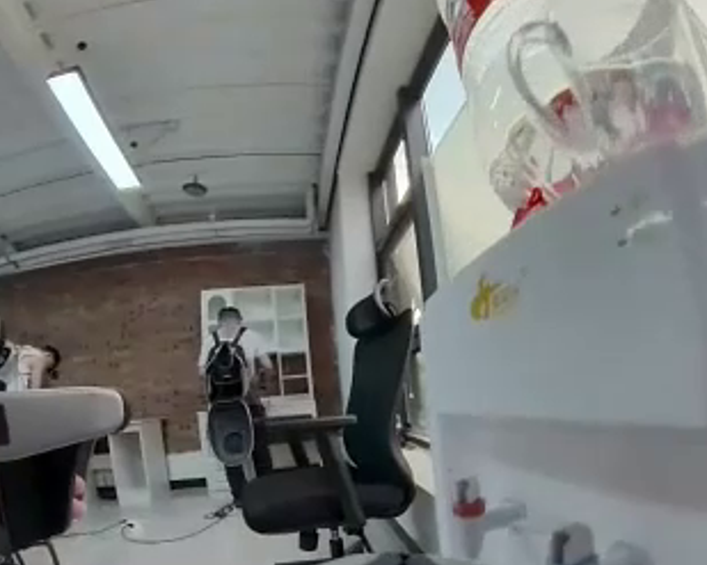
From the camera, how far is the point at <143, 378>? Approx. 332 cm.
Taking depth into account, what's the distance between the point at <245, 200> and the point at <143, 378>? Approx. 213 cm.
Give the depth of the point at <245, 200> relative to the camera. Approx. 375 cm.
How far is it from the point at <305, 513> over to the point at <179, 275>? Approx. 345 cm.
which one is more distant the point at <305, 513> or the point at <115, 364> The point at <115, 364>.
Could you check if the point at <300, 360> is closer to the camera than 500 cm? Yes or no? Yes.
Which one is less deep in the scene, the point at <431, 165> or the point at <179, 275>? The point at <431, 165>.
